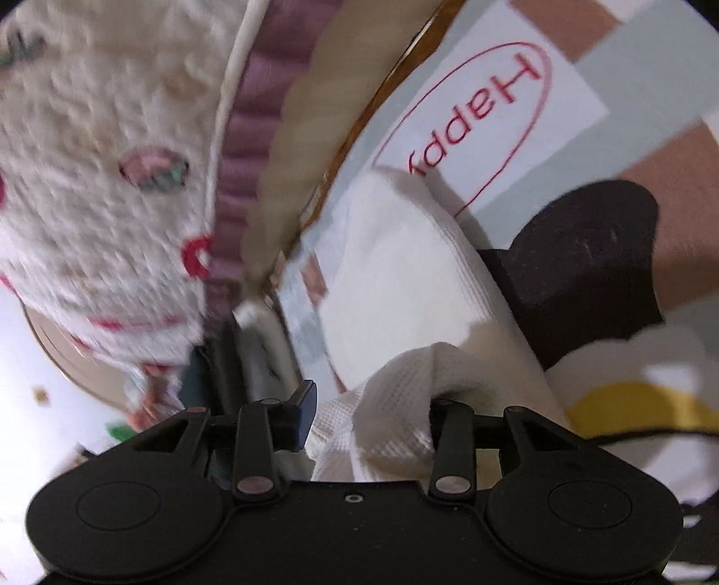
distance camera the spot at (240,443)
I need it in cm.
7.3
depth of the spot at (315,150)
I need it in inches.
13.0
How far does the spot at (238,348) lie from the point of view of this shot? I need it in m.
0.586
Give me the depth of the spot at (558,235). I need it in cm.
15.4
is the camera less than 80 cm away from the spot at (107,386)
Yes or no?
No.
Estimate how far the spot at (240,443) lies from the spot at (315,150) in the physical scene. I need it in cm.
33.1
